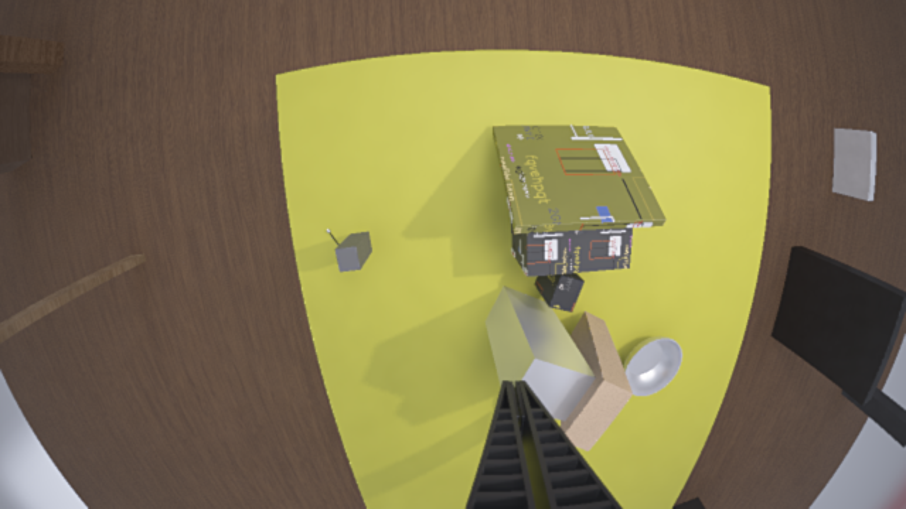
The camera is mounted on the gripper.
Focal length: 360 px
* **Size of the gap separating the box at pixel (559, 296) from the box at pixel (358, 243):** 20.8 centimeters
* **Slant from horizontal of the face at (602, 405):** 18 degrees
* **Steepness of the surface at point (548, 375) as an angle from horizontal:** 0 degrees
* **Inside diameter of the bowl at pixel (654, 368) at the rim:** 10.0 centimeters
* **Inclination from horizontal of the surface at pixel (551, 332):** 90 degrees
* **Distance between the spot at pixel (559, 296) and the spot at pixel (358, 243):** 22.5 centimeters
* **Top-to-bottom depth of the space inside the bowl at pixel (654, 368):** 3.0 centimeters
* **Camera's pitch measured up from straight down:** 17 degrees
